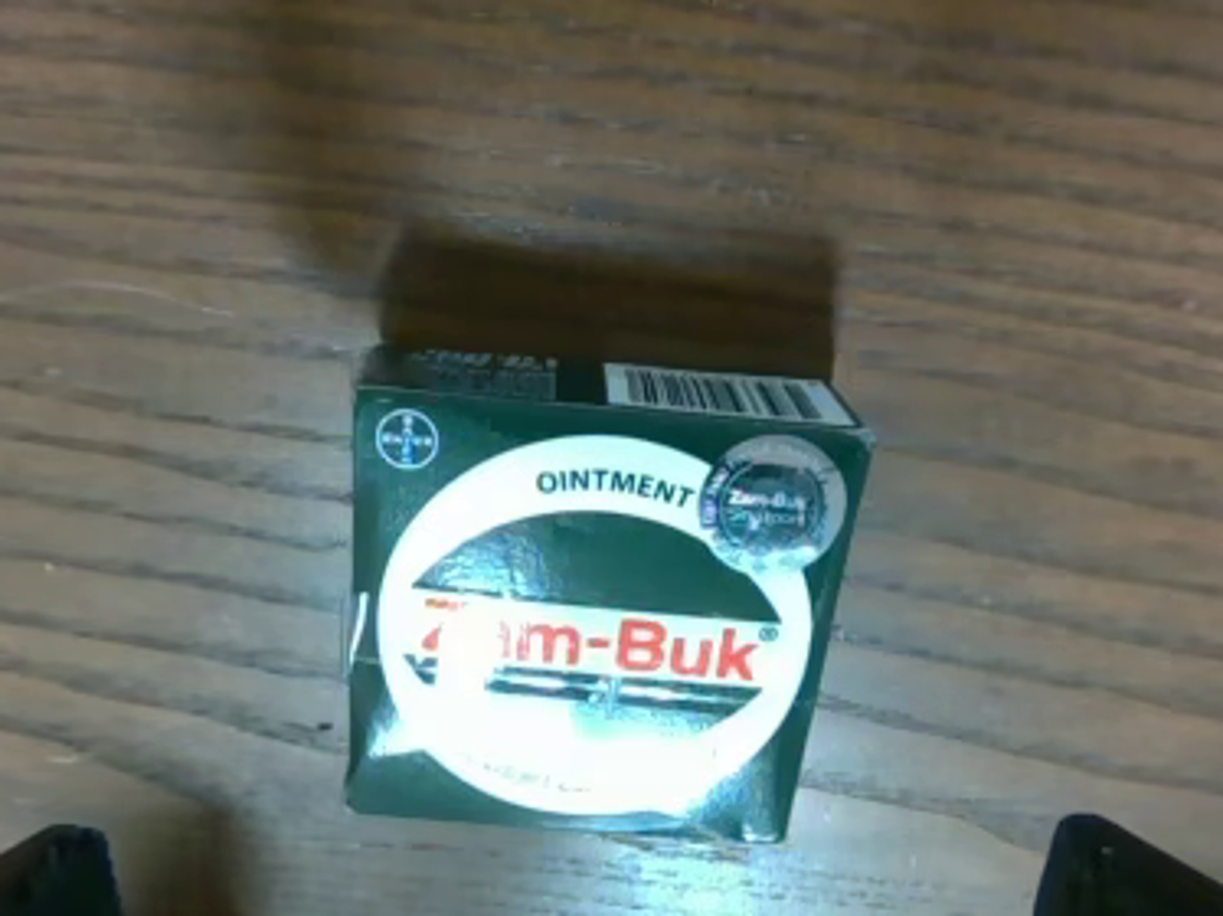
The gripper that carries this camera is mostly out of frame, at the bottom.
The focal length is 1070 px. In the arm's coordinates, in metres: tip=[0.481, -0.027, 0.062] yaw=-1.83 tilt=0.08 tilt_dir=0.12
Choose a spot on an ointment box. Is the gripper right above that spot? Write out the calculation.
Ointment box: at (603, 636)
Spot straight below the gripper: (554, 633)
Offset right in the image ~ 0.006 m
Offset up in the image ~ 0.000 m
Image right, in the arm's axes = (cos(yaw), sin(yaw)) = (cos(-1.83), sin(-1.83)) = (-0.256, -0.967)
Image up, in the arm's axes = (-sin(yaw), cos(yaw)) = (0.967, -0.256)
Move = offset right * image right + offset up * image up = 0.006 * (-0.256, -0.967) + 0.000 * (0.967, -0.256) = (-0.002, -0.006) m
Target = tip + move = (0.481, -0.027) + (-0.002, -0.006) = (0.479, -0.033) m
Length of the move = sqrt((-0.002)**2 + (-0.006)**2) = 0.006 m
Lined up (within 0.02 m)? 0.006 < 0.02, so yes
